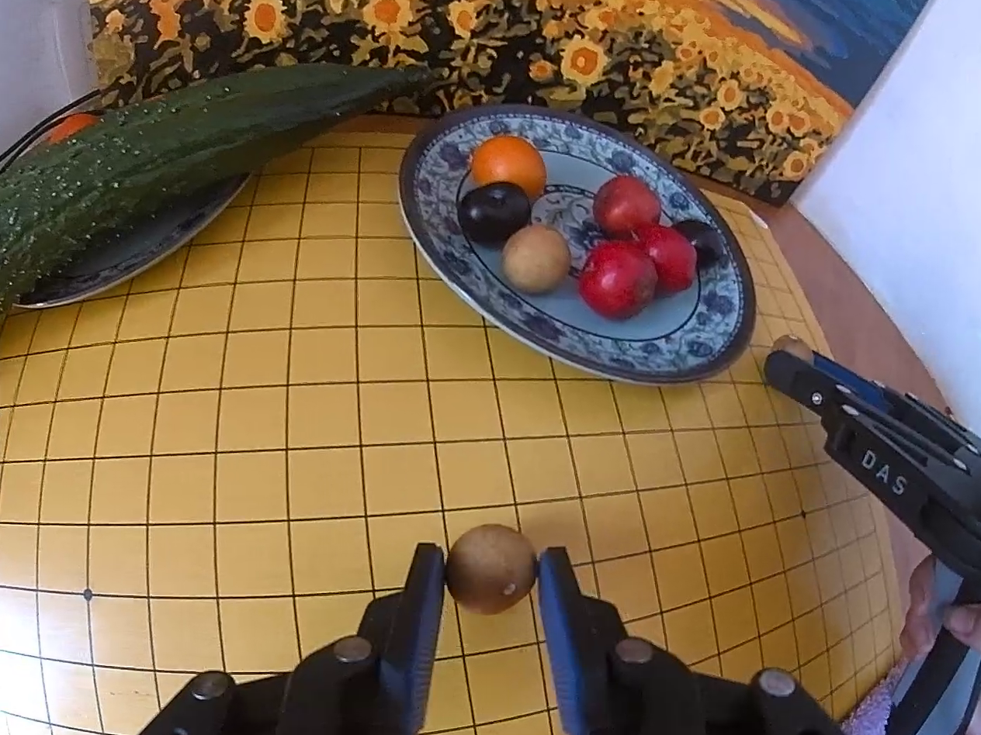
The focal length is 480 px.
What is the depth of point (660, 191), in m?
0.231
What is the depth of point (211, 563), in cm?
12.0
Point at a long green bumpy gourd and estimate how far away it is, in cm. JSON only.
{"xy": [119, 164], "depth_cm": 10.5}
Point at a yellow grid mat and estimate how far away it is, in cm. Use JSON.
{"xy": [274, 451], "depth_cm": 13.8}
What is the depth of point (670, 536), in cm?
16.2
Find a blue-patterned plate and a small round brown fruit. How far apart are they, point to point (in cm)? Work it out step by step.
Blue-patterned plate: at (662, 366), depth ≈ 17.3 cm
Small round brown fruit: at (491, 567), depth ≈ 11.3 cm
Offset across the image ≈ 8.9 cm
Depth offset = 17.3 - 11.3 = 6.0 cm
Total distance = √(offset across the image² + depth offset²) = √(8.9² + 6.0²) = 10.7 cm
